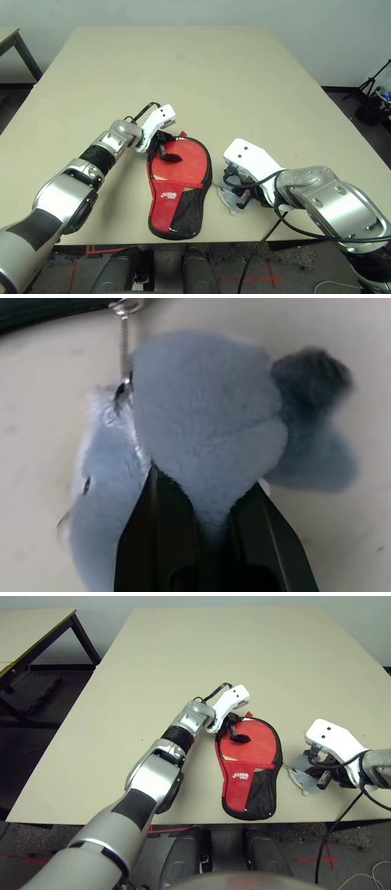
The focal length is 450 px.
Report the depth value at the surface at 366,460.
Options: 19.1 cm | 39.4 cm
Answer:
19.1 cm
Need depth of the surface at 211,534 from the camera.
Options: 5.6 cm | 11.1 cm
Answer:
11.1 cm
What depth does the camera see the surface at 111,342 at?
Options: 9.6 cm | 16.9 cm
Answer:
16.9 cm
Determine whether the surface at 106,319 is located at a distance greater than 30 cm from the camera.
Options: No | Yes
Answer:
No
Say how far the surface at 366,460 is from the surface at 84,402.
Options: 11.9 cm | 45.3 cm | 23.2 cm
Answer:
11.9 cm
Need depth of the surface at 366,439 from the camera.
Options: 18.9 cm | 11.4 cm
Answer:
18.9 cm
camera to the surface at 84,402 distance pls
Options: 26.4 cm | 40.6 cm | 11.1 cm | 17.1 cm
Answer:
17.1 cm
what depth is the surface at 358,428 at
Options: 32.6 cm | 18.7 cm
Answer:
18.7 cm
